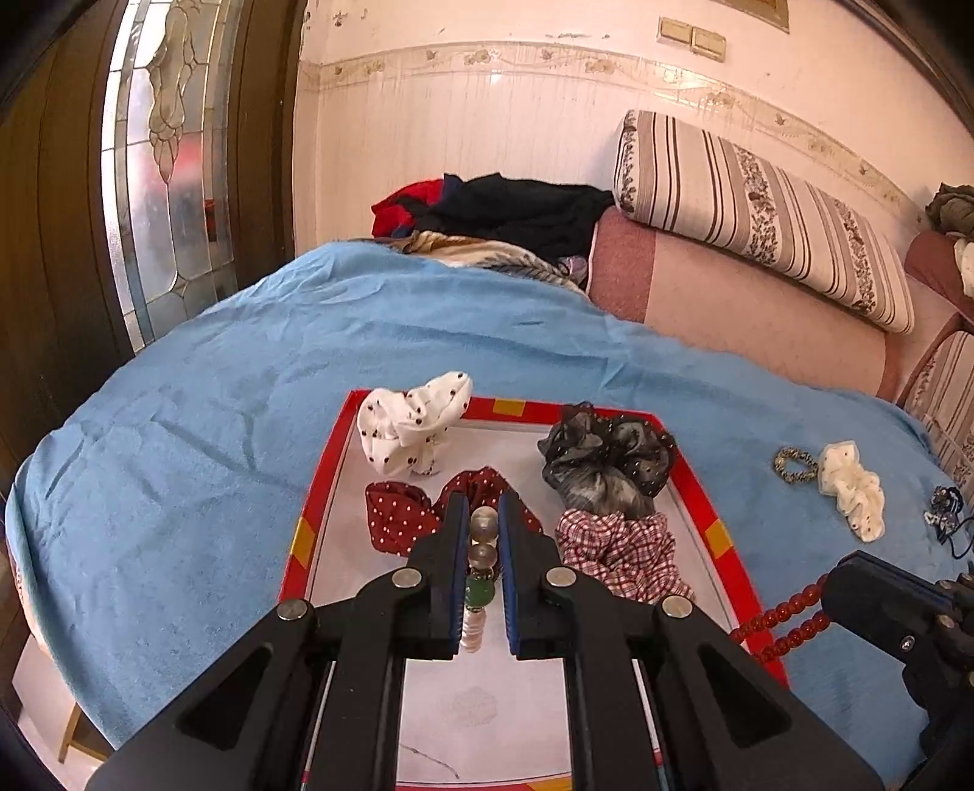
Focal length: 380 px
how far is the red-rimmed white tray at (x=485, y=720) from the dotted white scrunchie at (x=400, y=429) in real life
Tell me briefly.
Roughly 16.2cm in a straight line.
Is the dotted white scrunchie at (x=400, y=429)'s width bigger than 4cm? (Y/N)
Y
Distance from camera: which is greater, the dotted white scrunchie at (x=400, y=429) or the red-rimmed white tray? Tell me briefly.
It's the dotted white scrunchie.
